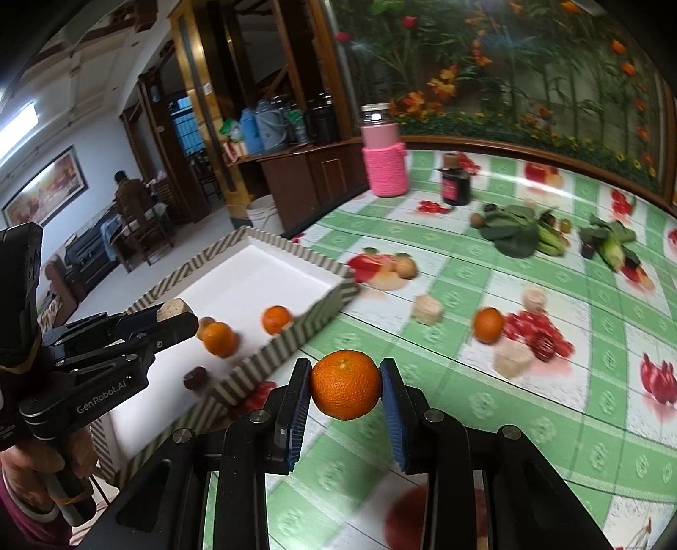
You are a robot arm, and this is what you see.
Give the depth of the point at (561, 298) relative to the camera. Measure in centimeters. Around 21.4 centimeters
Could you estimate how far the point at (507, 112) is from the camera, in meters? Around 0.768 meters
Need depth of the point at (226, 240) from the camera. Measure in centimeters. Around 36.5 centimeters
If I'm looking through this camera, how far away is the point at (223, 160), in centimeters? Around 178.8 centimeters
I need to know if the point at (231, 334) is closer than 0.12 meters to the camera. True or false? False
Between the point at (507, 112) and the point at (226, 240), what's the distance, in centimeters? Around 127.1 centimeters
